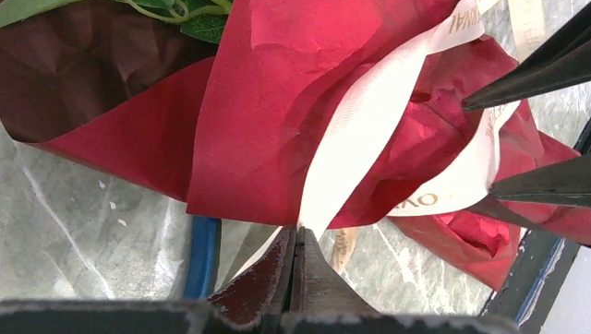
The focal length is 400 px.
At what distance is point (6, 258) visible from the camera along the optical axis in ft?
0.539

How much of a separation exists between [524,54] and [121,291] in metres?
0.381

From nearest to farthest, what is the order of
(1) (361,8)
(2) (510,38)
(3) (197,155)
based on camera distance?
(3) (197,155), (1) (361,8), (2) (510,38)

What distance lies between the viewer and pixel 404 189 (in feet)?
0.605

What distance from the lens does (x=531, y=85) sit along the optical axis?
0.155 metres

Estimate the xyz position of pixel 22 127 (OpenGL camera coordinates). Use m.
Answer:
(-0.101, 0.014, -0.153)

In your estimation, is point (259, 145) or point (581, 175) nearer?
point (259, 145)

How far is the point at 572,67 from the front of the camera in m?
0.143

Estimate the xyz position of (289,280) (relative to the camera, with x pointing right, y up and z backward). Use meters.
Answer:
(-0.001, -0.027, -0.094)

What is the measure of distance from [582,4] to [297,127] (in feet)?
1.520

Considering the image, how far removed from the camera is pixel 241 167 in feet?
0.486

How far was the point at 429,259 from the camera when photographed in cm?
31.5

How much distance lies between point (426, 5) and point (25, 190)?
0.620 ft

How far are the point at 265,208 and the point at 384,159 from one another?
67 mm

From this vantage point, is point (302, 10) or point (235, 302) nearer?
point (235, 302)

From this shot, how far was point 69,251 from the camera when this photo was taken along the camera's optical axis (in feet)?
0.578

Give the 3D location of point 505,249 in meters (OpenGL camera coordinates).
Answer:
(0.152, -0.059, -0.276)

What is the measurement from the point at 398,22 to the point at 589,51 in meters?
0.073

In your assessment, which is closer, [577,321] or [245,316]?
[245,316]

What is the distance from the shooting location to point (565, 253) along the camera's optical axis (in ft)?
1.475

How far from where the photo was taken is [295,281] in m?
0.092

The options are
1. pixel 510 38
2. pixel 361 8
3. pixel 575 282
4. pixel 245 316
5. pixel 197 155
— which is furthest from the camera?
pixel 575 282

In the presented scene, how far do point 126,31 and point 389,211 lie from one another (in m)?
0.141
